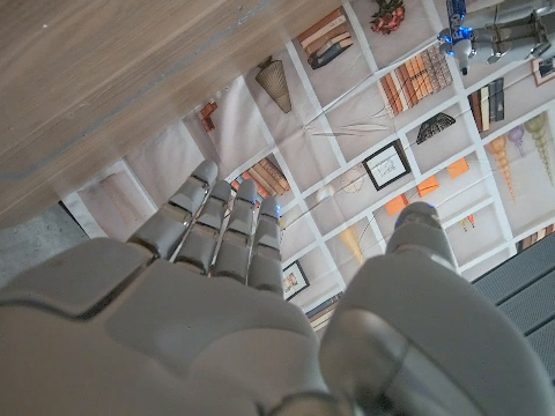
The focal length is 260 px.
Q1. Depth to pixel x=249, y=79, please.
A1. 67.1 cm, roughly.

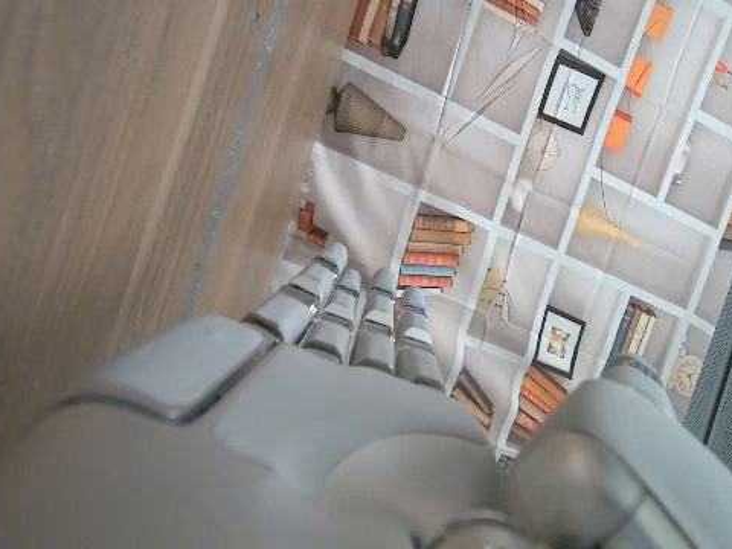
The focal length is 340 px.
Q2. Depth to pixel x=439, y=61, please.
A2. 57.8 cm, roughly.

